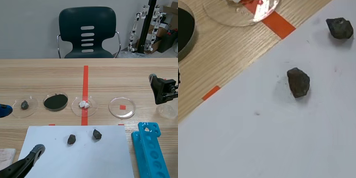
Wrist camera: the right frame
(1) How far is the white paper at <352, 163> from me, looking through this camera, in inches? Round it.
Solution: 13 inches from the camera.
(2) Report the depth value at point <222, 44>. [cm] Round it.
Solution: Depth: 40 centimetres.
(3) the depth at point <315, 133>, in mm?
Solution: Maybe 344 millimetres.
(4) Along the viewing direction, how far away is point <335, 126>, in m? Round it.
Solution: It's 0.34 metres away.
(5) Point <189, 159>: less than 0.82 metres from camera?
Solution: yes
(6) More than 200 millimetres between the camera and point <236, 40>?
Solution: yes
